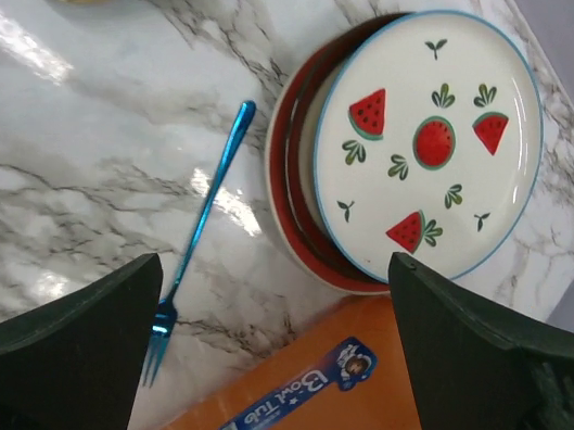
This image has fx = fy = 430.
The lateral move that lines the hand up with the cream-and-pink plate at (429, 147) is 11.5 cm right.
Along where the gripper points, the separation between its tips and the cream-and-pink plate at (429, 147) is 16.5 cm.
